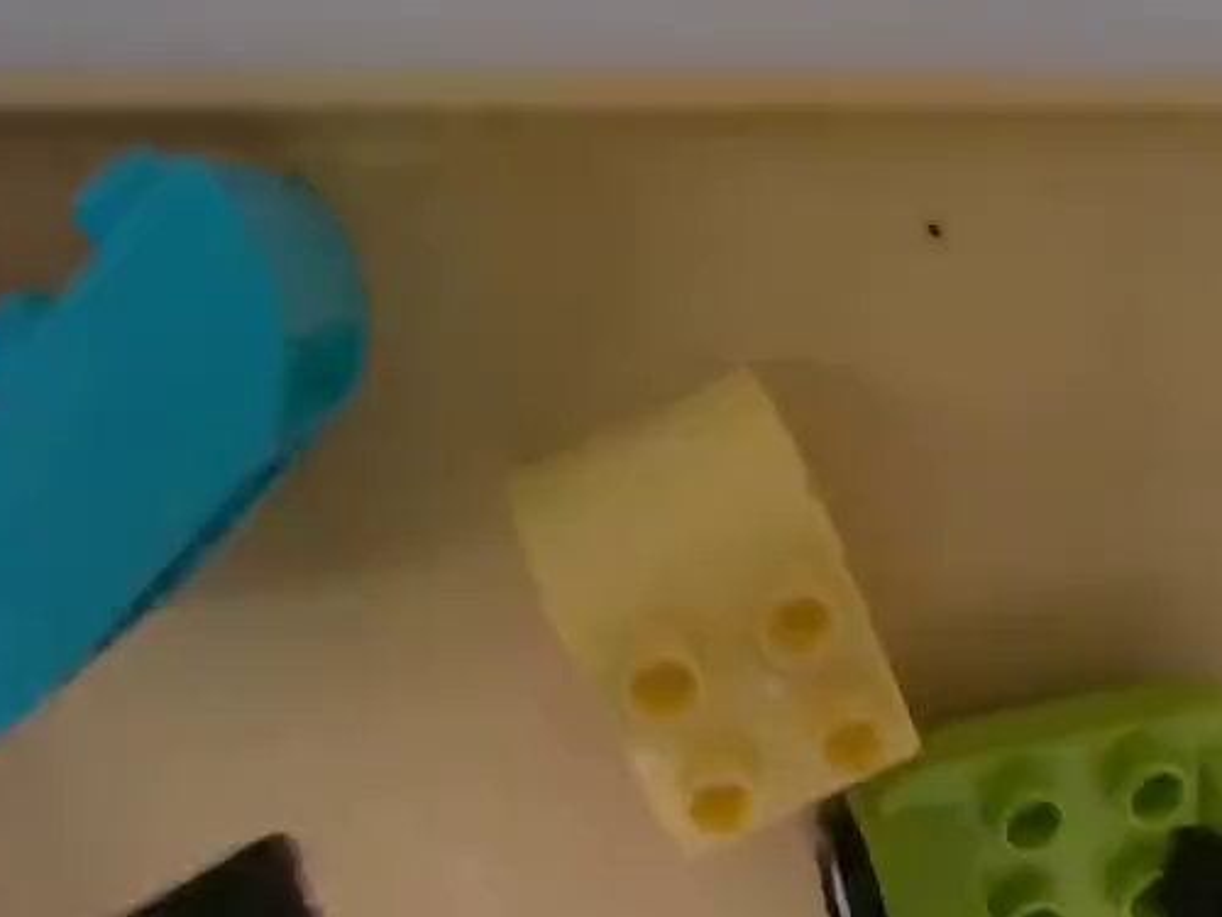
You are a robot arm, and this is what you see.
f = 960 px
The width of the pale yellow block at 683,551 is 1.3 inches.
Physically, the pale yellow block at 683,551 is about 2.0 inches in length.
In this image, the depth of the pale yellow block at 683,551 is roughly 4.2 inches.
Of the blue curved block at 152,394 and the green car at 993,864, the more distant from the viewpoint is the green car.
